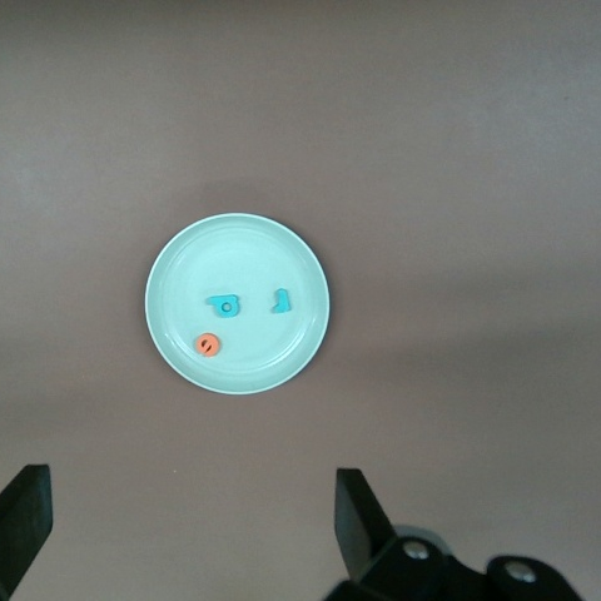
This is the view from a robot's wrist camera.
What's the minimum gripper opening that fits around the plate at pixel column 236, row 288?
0.198 meters.

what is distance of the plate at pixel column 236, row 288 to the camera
0.540 meters.

